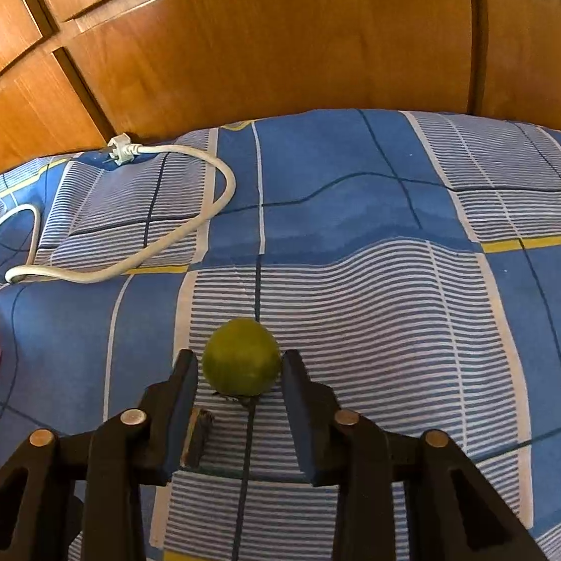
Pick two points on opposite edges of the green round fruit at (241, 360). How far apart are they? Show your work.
Actual size ≈ 3.2 cm
Opposite edges: (241, 318), (241, 395)
Size in pixels = 395 - 318 = 77 px
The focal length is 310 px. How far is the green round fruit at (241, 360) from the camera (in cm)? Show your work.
Depth = focal length * actual size / size in pixels = 310 * 3.2 / 77 = 12.9 cm
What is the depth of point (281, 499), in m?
0.102
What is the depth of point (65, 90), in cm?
24.2
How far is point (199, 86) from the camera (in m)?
0.245
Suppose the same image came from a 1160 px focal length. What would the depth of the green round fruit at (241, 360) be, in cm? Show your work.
Depth = focal length * actual size / size in pixels = 1160 * 3.2 / 77 = 48.2 cm
